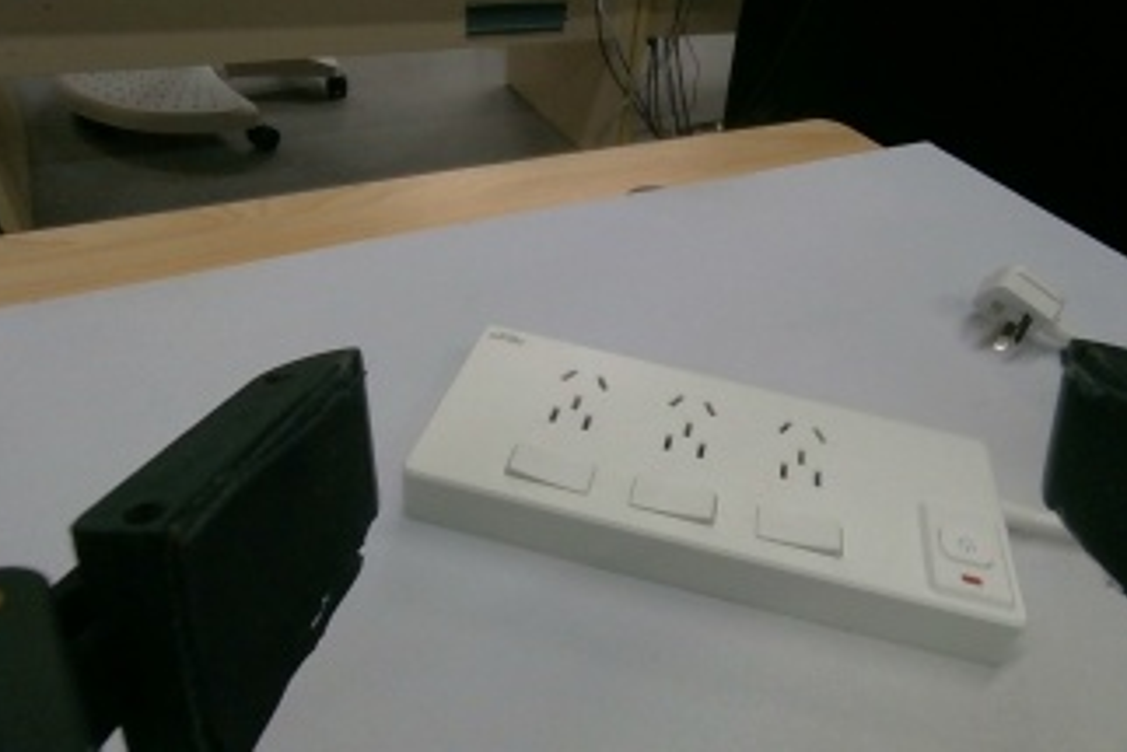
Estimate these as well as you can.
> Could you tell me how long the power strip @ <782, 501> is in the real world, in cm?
21.0 cm
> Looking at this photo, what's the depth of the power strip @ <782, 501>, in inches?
10.6 in
